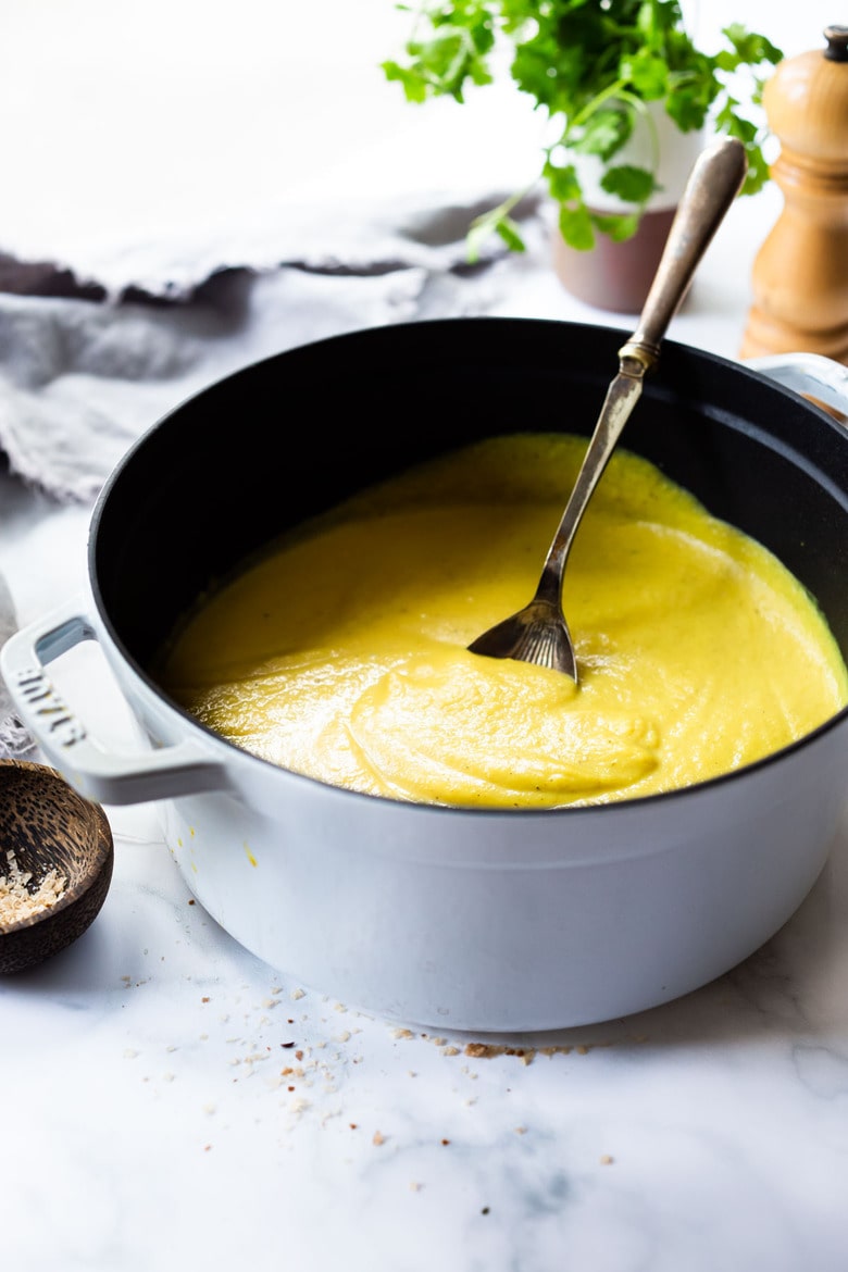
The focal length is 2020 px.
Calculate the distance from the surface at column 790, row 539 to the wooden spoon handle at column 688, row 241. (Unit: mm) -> roughly 101 mm
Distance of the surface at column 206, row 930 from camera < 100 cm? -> yes
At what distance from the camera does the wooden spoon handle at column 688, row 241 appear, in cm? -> roughly 64.2 cm
